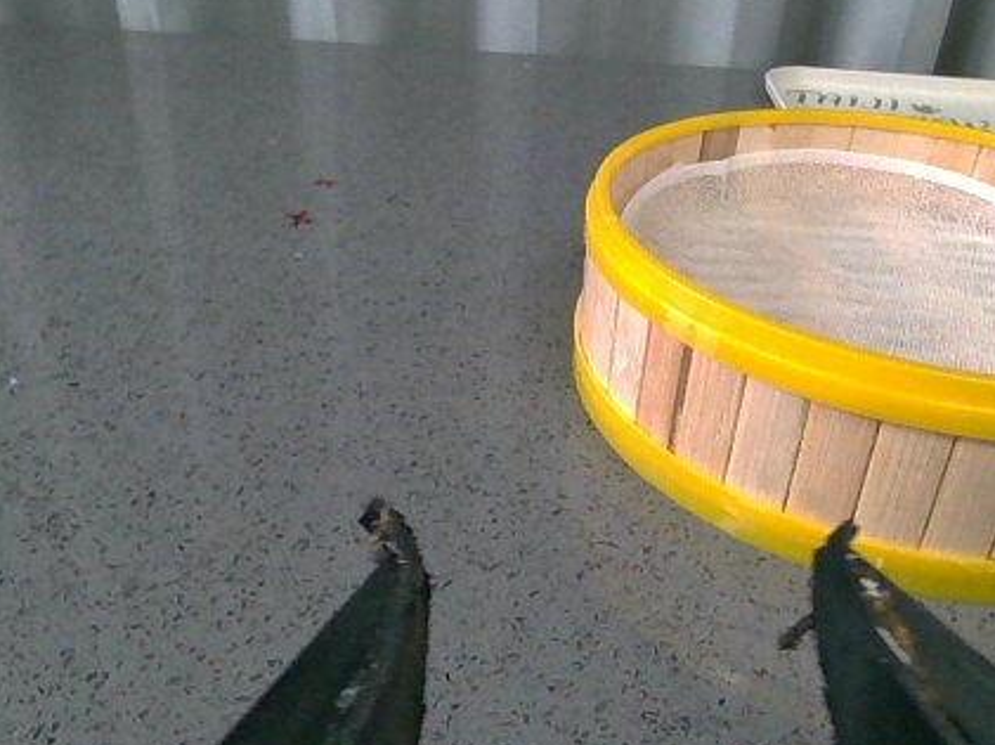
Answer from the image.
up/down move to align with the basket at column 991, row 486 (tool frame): down 2.7 in
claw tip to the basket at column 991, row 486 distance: 6.5 in
